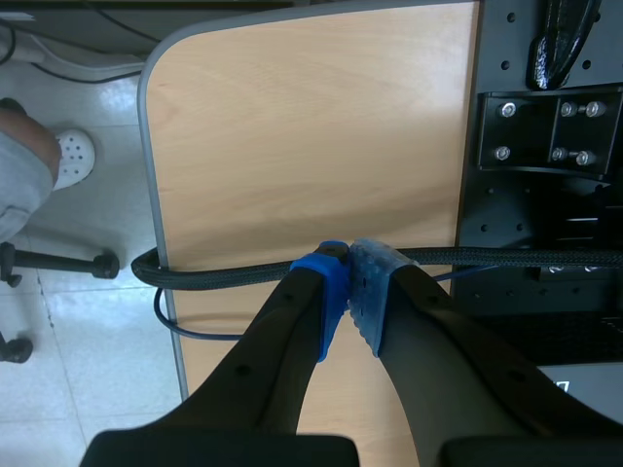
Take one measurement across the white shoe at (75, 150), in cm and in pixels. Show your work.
Real size ≈ 12.9 cm
Edges: (73, 184), (77, 129)
Apparent size = √((77 − 73)² + (184 − 129)²) = 55 px
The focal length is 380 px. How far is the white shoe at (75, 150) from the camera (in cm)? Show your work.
Distance from the camera = focal length × real size / apparent size = 380 × 12.9 / 55 = 89.1 cm
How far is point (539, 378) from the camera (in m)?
0.07
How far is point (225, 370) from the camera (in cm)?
6.8
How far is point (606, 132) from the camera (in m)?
0.26
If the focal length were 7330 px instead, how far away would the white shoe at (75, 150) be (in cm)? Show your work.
Distance from the camera = focal length × real size / apparent size = 7330 × 12.9 / 55 = 1719.2 cm
